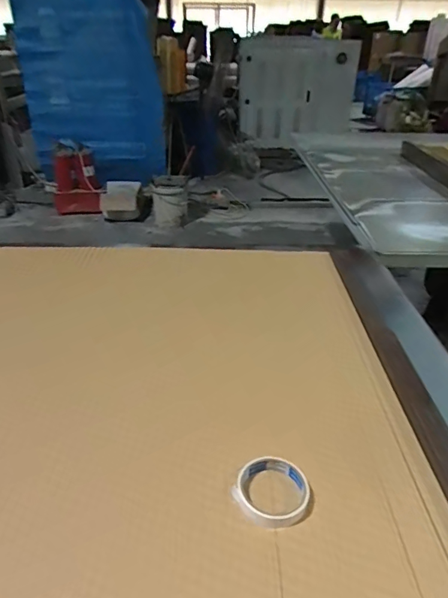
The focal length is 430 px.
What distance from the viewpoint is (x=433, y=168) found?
2.03 metres

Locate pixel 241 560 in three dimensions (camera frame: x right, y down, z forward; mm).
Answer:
(20, 296, 490)

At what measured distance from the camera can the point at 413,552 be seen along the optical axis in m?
0.49

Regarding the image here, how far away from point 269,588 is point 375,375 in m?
0.36

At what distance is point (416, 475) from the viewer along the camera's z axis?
1.873 ft

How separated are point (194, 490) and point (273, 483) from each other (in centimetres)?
10.5

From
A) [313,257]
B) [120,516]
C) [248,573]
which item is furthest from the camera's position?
[313,257]

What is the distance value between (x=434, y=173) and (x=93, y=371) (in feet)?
6.34

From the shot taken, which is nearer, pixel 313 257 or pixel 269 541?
pixel 269 541

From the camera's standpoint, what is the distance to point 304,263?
1.15 m

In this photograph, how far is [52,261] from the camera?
3.683ft

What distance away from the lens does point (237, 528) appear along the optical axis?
20.44 inches

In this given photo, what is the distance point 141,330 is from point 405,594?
0.52m

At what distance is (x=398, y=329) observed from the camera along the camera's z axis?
0.92 meters

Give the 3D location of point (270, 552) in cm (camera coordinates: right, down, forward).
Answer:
(5.4, 29.3, 49.9)

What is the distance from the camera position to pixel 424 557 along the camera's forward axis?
0.48m

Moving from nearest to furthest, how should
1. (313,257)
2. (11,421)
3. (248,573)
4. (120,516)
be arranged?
(248,573)
(120,516)
(11,421)
(313,257)

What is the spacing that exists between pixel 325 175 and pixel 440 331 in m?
0.90

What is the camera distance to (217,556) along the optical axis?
49.4 cm

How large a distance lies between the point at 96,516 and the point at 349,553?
0.999ft

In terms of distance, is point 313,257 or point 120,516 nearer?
point 120,516

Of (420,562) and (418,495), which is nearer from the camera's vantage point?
(420,562)

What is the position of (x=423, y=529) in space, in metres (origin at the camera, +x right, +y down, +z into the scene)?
(0.234, 0.272, 0.509)
